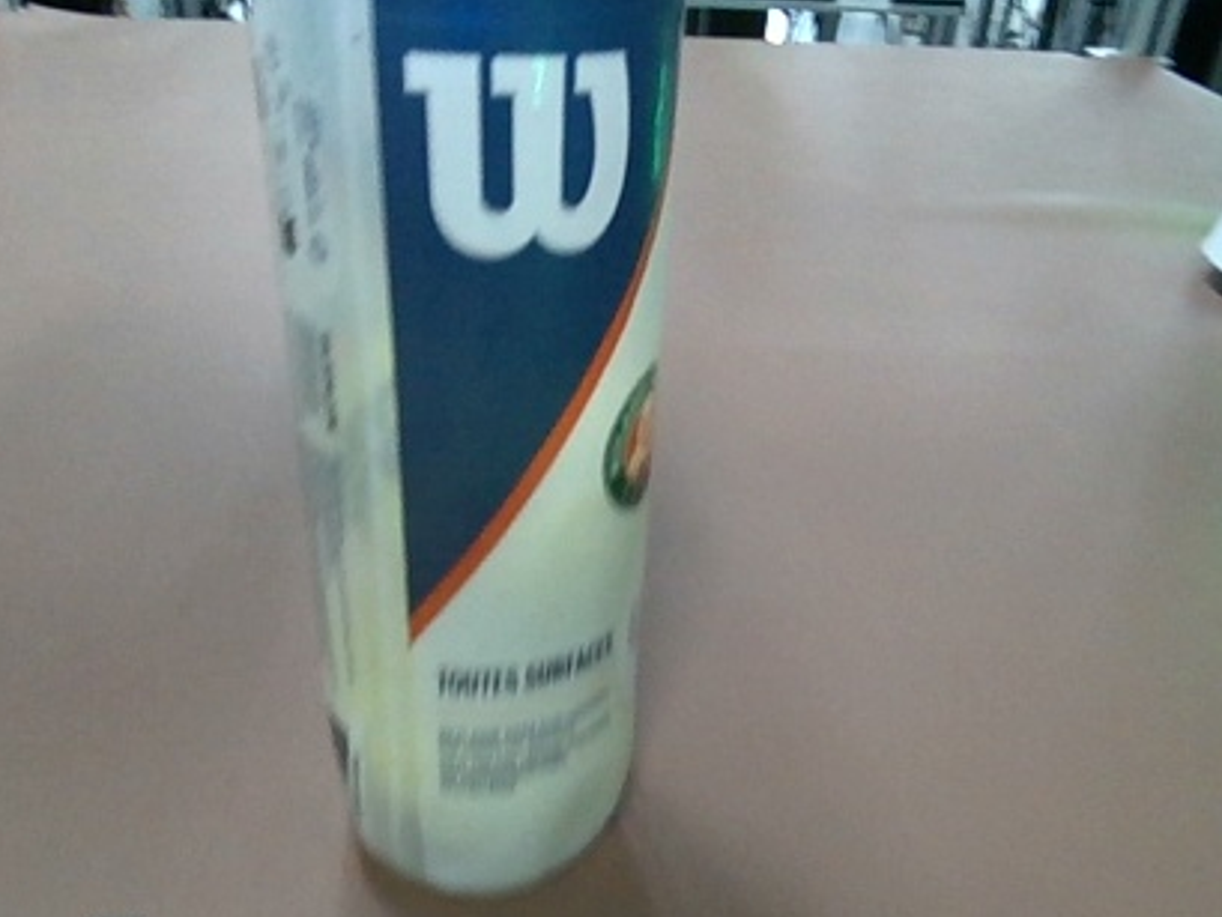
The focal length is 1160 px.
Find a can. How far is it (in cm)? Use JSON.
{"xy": [479, 368], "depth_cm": 19.5}
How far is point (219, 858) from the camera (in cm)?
28.4
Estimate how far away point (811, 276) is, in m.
0.624
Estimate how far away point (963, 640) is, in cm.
36.7
